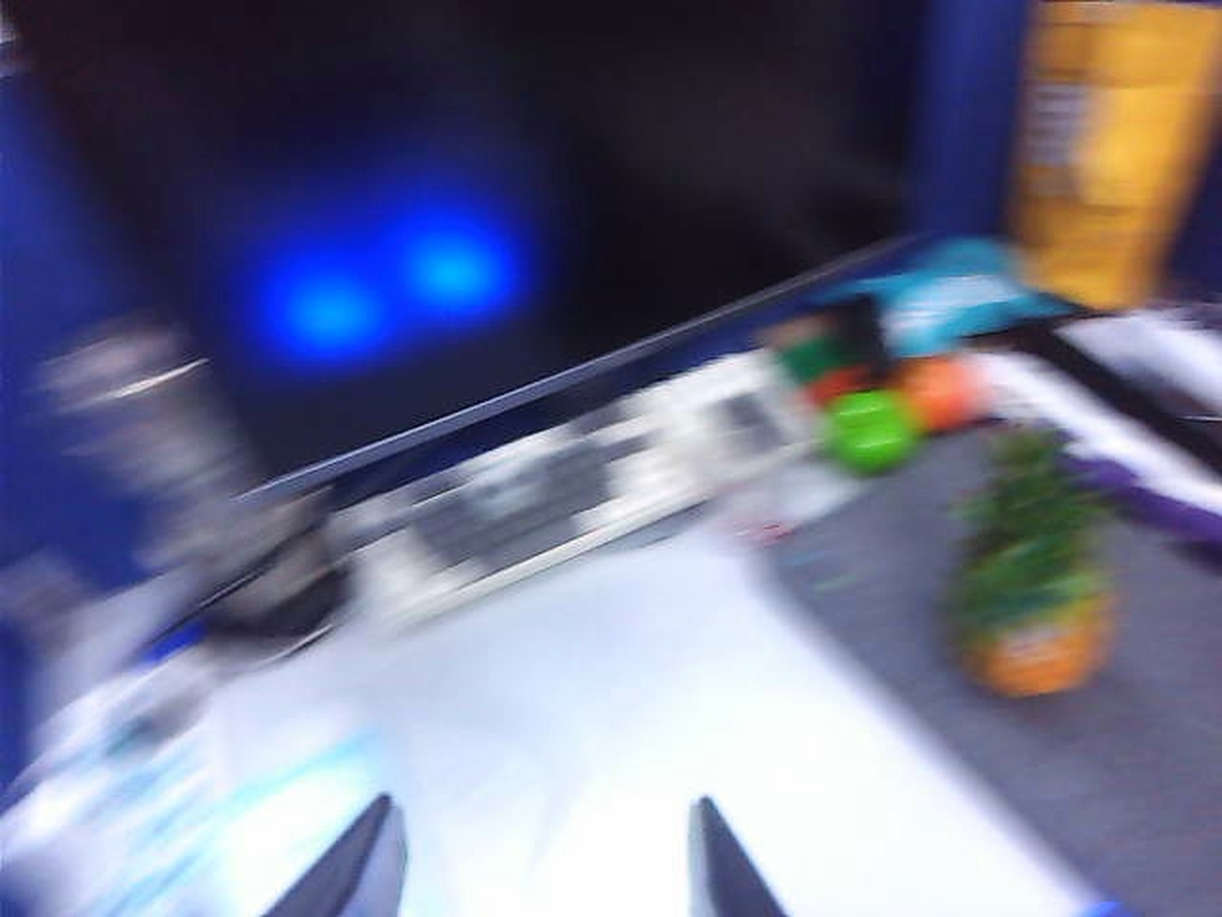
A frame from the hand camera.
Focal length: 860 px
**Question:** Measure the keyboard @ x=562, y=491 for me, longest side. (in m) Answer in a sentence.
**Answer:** Tip to tip, the keyboard @ x=562, y=491 measures about 0.442 m.

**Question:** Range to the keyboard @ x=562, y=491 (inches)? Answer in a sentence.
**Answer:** Measured from the camera, the keyboard @ x=562, y=491 is 31.2 in away.

